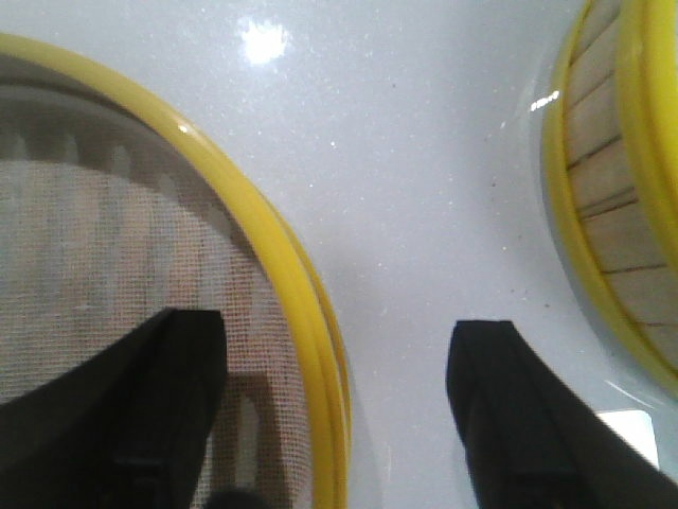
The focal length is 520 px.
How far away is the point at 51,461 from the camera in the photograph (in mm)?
65

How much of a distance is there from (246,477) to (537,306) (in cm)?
11.1

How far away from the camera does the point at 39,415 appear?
7.2cm

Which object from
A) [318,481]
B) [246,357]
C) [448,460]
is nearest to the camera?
[318,481]

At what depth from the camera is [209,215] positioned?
0.520ft

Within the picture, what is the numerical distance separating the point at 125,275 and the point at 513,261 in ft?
0.426

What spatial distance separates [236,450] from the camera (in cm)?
15.3

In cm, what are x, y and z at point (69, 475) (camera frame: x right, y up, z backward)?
(-3.5, -3.2, -6.7)

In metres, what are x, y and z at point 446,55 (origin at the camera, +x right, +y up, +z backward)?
(0.040, 0.066, -0.198)

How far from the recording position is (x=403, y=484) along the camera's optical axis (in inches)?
6.86

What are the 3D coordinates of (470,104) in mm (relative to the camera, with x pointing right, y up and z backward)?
(49, 47, -195)

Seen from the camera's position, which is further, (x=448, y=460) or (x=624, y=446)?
(x=448, y=460)

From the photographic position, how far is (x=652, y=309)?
0.150 meters

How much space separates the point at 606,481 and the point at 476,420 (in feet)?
0.085

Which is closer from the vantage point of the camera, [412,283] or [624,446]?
[624,446]

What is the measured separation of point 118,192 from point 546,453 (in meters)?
0.140

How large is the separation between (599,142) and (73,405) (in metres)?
0.144

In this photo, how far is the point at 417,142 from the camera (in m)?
0.193

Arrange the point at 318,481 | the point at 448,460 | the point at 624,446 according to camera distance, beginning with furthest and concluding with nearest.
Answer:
the point at 448,460 → the point at 318,481 → the point at 624,446

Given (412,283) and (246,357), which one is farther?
(412,283)

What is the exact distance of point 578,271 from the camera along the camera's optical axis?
7.01 inches

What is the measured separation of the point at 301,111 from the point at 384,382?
0.337 ft

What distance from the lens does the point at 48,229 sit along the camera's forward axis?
0.533 ft
